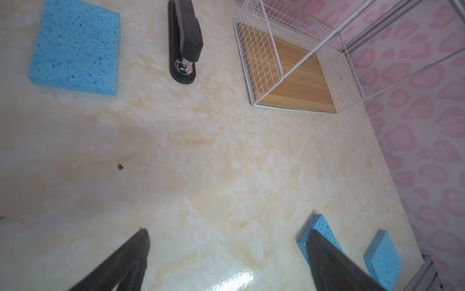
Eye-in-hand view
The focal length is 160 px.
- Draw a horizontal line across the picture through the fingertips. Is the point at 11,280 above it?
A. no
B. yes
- A
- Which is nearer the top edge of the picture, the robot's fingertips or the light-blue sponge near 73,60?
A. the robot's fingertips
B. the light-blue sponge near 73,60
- B
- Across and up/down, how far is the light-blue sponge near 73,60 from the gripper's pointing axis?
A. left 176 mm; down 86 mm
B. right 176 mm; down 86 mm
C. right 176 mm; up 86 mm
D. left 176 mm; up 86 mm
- D
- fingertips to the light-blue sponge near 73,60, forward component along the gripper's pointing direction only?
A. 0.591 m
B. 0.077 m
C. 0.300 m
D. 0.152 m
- D
